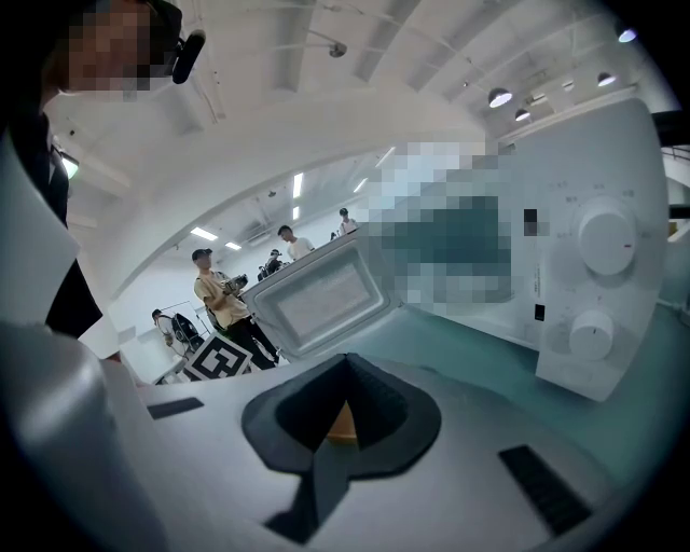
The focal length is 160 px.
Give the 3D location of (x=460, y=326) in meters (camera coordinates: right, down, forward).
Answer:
(0.220, 0.102, 0.274)

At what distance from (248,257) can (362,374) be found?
627.0 cm

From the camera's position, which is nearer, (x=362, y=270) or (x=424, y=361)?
(x=424, y=361)

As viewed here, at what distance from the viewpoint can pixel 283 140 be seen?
67.58 inches

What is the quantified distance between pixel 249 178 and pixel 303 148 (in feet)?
2.66

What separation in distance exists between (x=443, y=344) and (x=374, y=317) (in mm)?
189

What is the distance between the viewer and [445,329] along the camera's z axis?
29.1cm

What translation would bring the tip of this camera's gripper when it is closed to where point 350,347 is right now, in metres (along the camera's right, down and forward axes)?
(0.014, 0.135, 0.287)

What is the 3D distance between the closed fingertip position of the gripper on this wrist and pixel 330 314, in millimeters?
310

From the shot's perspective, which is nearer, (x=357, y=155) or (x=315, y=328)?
(x=315, y=328)

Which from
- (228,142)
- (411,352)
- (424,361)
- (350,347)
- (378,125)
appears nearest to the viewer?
(424,361)

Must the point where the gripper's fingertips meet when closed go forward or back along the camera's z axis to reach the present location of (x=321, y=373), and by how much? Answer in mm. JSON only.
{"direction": "back", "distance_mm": 26}

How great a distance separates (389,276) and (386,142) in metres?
2.88

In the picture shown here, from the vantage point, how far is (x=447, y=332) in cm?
28.1

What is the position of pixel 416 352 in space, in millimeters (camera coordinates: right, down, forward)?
(132, 151, 284)

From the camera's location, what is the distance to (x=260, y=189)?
1834mm

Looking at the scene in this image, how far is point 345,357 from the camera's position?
99 millimetres

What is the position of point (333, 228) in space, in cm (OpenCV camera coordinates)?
(-51.7, -164.3, 568.2)

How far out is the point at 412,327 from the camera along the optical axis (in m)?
0.35

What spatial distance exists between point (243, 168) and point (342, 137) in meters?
1.44

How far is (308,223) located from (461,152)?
5.11 meters

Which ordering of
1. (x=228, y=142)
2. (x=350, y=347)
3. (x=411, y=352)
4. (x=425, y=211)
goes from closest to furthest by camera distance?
(x=425, y=211), (x=411, y=352), (x=350, y=347), (x=228, y=142)

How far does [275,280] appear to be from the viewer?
0.36 meters

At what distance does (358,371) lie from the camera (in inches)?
3.47

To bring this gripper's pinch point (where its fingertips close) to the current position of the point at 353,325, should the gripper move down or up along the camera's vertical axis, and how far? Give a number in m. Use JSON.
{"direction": "down", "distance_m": 0.079}

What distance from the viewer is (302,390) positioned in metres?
0.07

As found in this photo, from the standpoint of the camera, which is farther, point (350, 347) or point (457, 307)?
point (350, 347)
